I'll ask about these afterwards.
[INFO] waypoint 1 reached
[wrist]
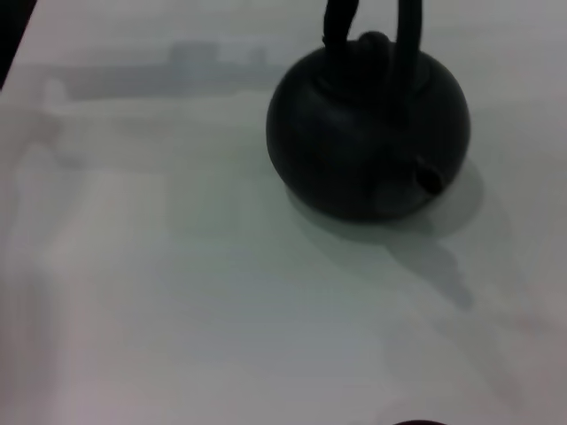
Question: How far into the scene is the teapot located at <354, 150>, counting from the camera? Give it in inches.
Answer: Around 11.6 in.

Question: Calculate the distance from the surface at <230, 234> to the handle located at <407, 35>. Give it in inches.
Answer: Around 6.3 in.

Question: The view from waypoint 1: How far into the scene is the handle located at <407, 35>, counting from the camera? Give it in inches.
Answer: Around 10.7 in.

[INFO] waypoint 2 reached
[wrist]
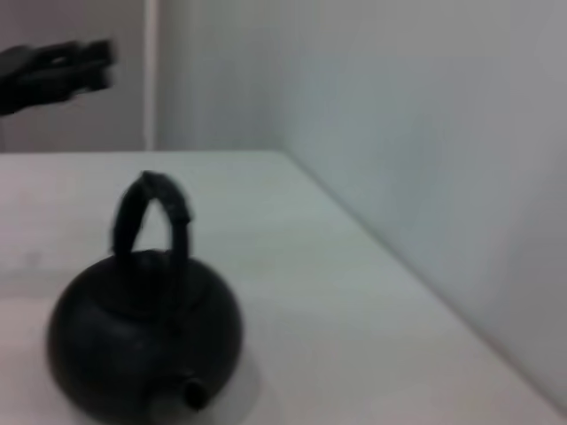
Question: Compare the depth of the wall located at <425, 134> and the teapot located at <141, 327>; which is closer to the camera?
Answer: The teapot.

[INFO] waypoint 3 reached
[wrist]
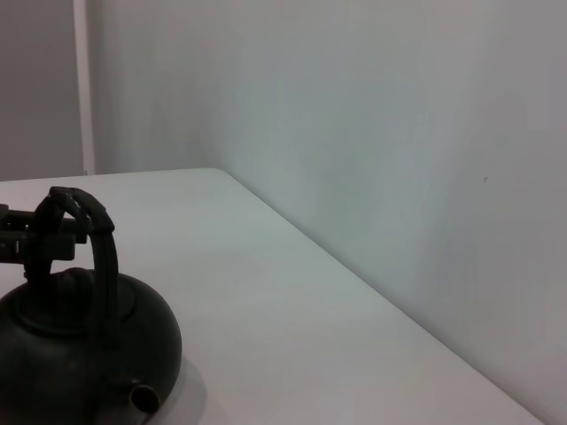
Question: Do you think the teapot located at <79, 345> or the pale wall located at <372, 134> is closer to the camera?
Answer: The teapot.

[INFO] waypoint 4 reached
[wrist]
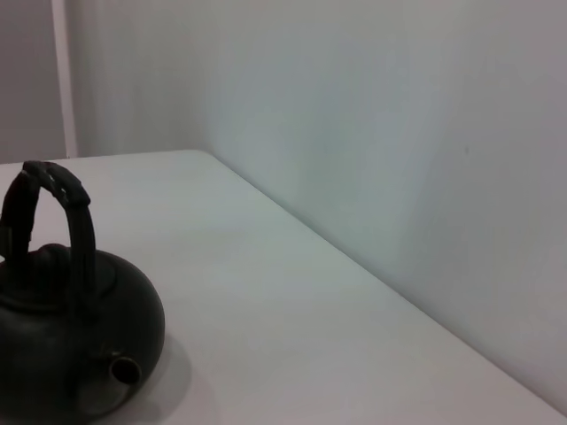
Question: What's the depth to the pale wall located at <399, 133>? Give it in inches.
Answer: Around 18.5 in.

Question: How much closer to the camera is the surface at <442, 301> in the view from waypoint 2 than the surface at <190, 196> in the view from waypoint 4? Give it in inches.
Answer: 6.0 in.

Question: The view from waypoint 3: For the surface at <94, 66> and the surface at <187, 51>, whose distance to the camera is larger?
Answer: The surface at <94, 66>.

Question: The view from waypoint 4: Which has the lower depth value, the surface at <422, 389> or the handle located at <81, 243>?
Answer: The handle located at <81, 243>.

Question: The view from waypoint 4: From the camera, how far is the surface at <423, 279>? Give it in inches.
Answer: Around 18.7 in.

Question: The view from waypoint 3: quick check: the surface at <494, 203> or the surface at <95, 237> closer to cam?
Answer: The surface at <95, 237>.

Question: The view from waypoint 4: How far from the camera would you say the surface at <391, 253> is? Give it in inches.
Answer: Around 19.8 in.

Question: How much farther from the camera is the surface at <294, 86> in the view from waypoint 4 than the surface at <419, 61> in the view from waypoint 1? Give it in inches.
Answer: 10.8 in.

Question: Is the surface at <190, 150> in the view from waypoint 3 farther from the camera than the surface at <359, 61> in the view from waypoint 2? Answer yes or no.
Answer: Yes.

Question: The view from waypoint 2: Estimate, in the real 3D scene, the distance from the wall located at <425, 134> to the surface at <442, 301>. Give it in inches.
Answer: Around 6.5 in.

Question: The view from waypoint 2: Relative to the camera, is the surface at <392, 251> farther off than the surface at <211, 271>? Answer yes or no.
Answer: Yes.

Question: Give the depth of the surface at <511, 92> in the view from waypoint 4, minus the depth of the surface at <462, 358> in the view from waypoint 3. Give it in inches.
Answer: -3.3 in.

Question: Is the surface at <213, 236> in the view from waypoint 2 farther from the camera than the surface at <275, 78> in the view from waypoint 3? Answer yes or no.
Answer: No.

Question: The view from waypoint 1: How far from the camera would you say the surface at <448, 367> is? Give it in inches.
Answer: Around 11.1 in.

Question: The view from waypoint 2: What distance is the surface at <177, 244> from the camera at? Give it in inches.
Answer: Around 11.7 in.

